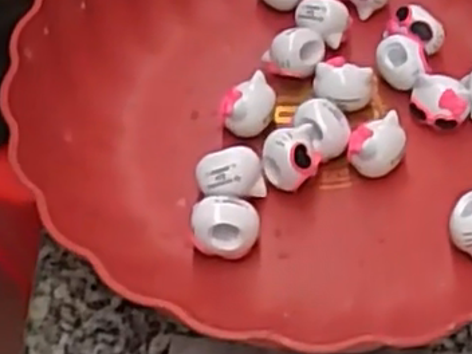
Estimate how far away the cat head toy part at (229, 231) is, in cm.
31.9
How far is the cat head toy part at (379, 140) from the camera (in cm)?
34.5
